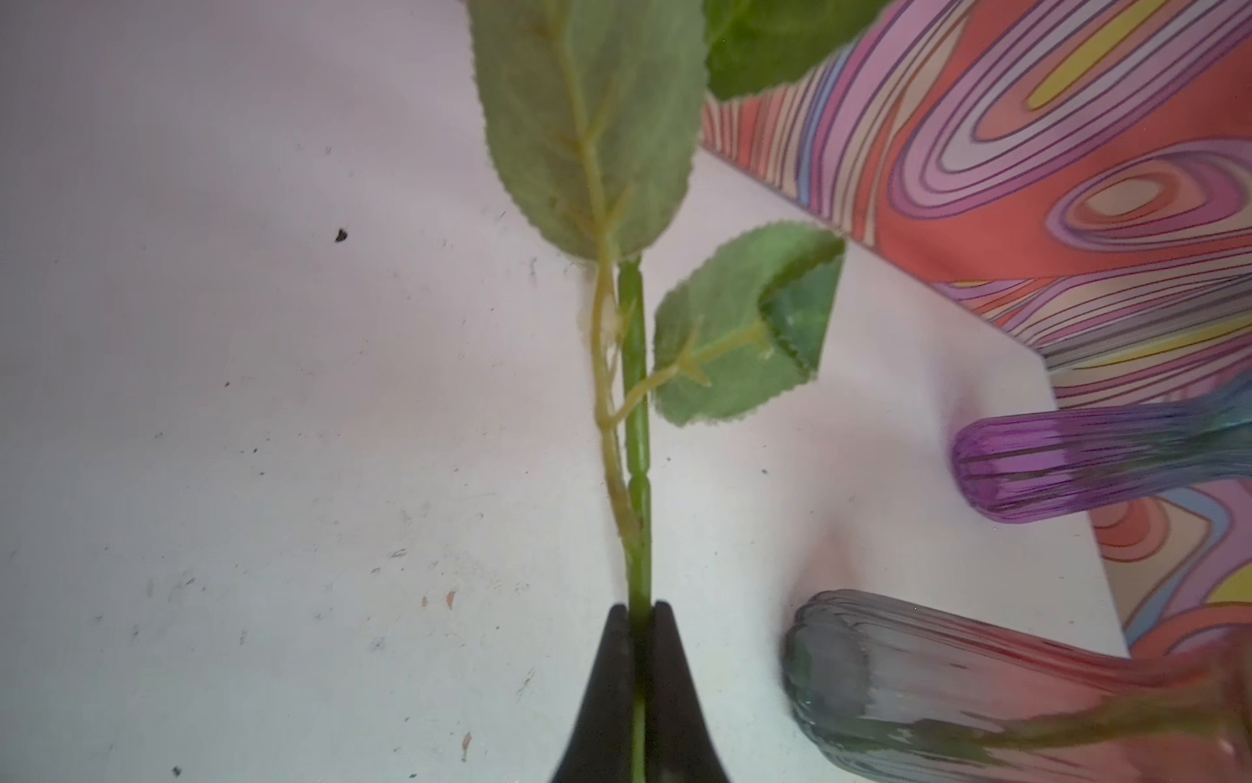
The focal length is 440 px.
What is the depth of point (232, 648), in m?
0.188
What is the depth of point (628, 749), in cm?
6.0
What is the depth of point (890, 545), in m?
0.399
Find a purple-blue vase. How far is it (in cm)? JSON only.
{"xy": [1037, 466], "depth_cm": 42.3}
